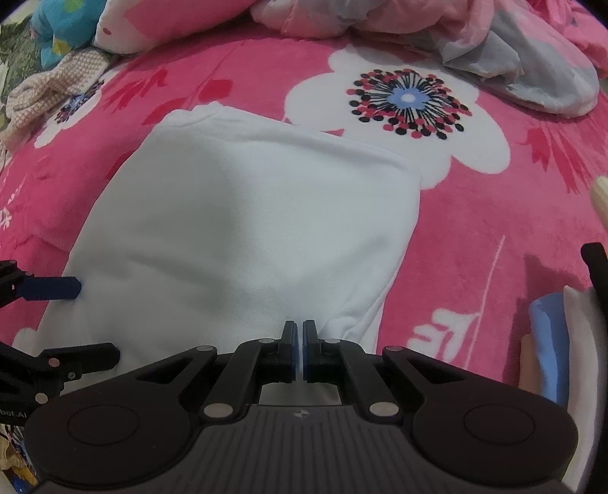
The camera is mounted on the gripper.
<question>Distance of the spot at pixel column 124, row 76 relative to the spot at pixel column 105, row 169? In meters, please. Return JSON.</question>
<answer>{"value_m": 0.263}</answer>
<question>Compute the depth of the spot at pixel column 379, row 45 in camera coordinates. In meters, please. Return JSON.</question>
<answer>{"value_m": 0.292}</answer>
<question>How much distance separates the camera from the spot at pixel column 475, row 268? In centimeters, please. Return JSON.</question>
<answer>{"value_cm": 17.7}</answer>
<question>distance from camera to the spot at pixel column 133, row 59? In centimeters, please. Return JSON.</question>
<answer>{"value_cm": 37.6}</answer>
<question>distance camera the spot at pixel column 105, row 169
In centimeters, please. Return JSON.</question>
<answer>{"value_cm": 26.1}</answer>
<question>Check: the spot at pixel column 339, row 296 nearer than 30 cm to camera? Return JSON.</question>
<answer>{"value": true}</answer>
